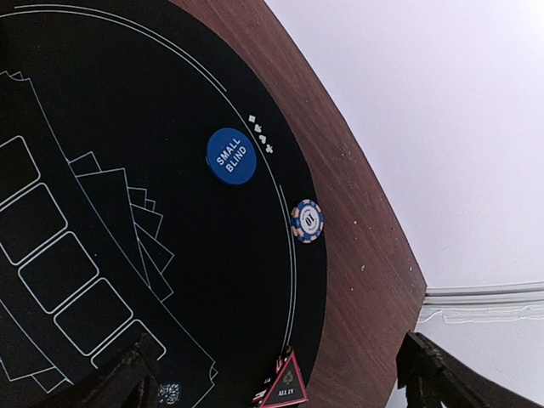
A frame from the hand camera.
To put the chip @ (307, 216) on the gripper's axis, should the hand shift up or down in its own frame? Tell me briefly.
Shift down.
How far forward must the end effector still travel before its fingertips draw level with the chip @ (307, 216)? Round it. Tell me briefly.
I'd say 19 centimetres.
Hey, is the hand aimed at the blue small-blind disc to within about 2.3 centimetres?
no
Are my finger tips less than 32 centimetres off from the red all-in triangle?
yes
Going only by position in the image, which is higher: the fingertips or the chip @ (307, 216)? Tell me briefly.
The chip @ (307, 216) is higher in the image.
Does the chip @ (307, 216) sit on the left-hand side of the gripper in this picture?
no
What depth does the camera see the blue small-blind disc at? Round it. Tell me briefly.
Roughly 23 centimetres.
